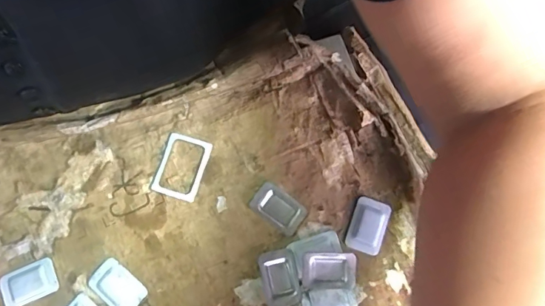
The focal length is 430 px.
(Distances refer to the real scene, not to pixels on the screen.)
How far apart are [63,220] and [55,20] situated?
164mm

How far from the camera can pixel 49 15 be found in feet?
0.73

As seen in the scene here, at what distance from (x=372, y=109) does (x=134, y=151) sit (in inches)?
7.46

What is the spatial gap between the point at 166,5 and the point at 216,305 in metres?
0.21

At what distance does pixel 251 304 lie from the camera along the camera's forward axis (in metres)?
0.31

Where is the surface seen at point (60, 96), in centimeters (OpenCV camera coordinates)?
(-13.3, -3.6, 26.8)

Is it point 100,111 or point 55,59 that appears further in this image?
point 100,111

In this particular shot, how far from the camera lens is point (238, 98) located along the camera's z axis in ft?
1.13

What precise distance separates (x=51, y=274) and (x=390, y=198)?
0.859 ft

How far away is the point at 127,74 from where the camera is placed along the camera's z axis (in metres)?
0.27

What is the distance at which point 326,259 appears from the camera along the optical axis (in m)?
0.31

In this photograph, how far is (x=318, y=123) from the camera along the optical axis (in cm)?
34.1

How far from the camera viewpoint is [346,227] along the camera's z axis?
0.33 metres

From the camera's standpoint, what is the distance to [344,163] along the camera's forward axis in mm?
336

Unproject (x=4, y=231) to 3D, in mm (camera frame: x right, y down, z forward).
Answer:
(-203, 60, 324)

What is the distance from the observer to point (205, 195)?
1.082 feet

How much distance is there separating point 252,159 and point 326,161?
0.06m

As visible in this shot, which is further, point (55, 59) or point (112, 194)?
point (112, 194)

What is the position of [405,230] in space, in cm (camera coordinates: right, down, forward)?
(10.1, 5.9, 32.4)

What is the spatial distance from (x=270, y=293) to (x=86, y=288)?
136 millimetres
